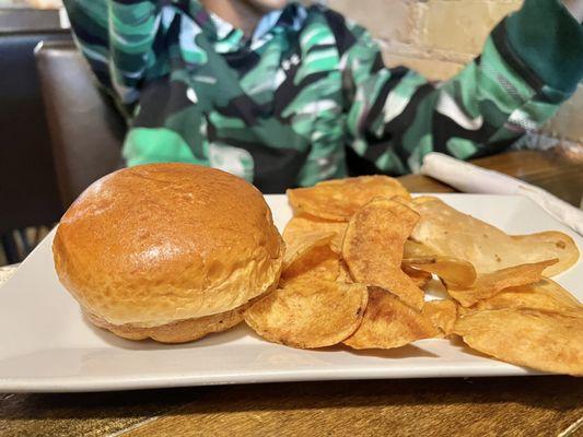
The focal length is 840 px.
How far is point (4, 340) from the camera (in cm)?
36.8
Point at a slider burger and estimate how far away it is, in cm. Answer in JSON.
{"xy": [168, 251], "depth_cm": 36.6}
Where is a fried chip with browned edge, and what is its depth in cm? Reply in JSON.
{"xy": [488, 240], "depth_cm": 44.9}
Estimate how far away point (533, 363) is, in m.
0.352
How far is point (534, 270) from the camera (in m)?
0.400
